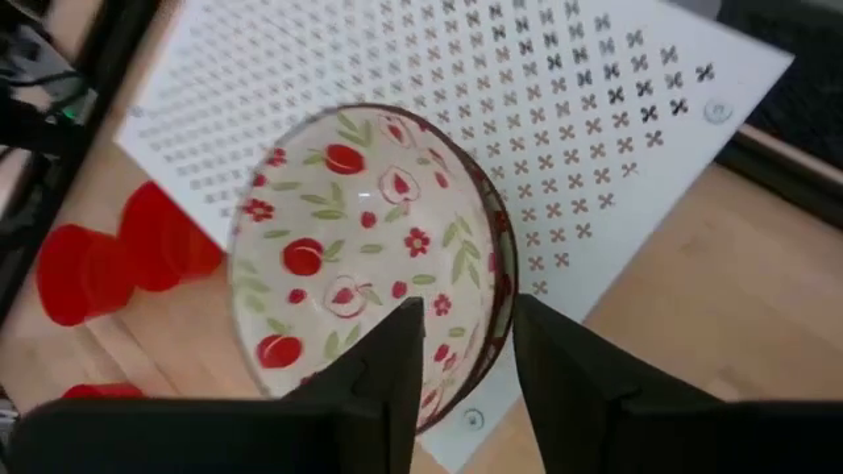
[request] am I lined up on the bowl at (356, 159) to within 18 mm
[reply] nope
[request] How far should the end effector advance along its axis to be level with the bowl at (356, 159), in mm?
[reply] 85 mm
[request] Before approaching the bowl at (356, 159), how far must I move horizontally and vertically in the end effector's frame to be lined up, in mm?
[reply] left 39 mm, then up 23 mm
